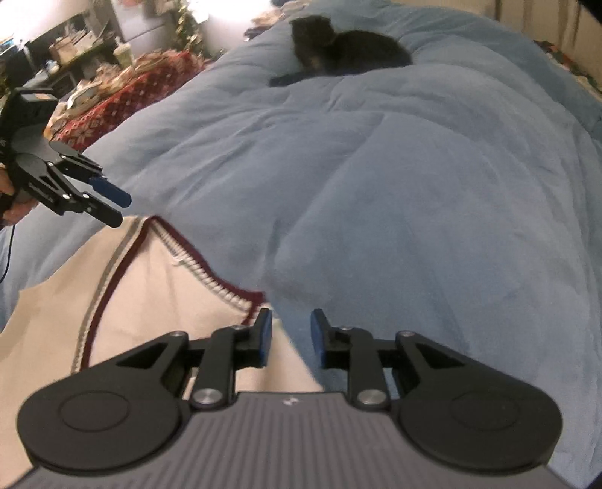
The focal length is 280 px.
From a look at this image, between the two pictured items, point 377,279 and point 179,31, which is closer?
point 377,279

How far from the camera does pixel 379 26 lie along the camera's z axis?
652 mm

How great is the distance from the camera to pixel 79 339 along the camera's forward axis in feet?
0.62

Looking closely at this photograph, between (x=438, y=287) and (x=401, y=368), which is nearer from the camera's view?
(x=401, y=368)

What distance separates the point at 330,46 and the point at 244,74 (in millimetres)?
228

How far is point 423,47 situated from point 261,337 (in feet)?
2.55

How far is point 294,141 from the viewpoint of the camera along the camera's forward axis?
32.8cm

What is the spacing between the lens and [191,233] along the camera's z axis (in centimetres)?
25.6

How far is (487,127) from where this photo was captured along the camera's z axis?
10.90 inches

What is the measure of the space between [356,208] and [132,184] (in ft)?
1.06

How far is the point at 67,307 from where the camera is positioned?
0.21 meters

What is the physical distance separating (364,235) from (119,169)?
39.6cm

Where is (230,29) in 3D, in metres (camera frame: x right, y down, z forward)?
(-0.460, -1.565, 1.495)

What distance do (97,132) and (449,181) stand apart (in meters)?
1.31

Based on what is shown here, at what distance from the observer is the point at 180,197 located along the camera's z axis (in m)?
0.30

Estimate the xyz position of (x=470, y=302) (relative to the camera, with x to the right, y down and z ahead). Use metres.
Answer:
(0.113, 0.035, 0.149)

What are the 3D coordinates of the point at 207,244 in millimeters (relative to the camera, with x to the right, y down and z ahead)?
(-78, -3, 241)

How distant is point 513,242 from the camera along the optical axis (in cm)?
16.8

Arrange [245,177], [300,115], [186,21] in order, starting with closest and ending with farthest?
[245,177]
[300,115]
[186,21]

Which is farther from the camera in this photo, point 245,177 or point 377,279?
point 245,177

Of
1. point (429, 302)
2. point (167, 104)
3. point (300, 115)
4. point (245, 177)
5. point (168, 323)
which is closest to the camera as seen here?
point (429, 302)

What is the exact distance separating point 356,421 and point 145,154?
1.560 feet

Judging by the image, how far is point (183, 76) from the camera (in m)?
1.14
